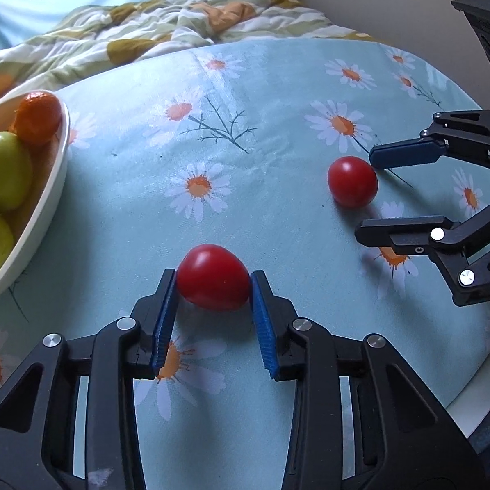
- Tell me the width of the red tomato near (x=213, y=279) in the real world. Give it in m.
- 0.035 m or so.
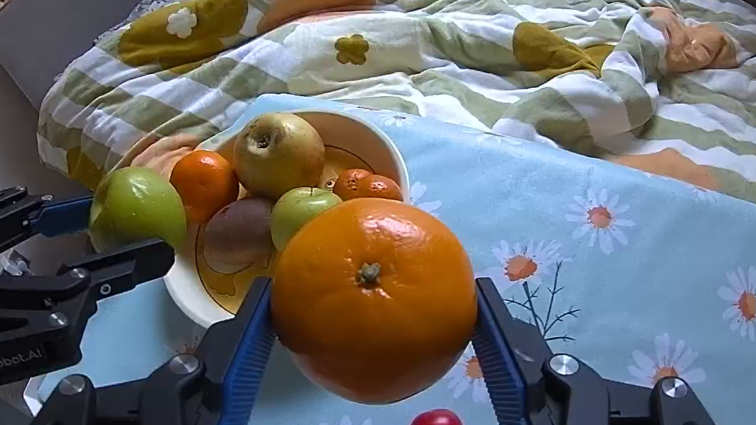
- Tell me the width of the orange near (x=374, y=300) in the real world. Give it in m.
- 0.052 m or so.
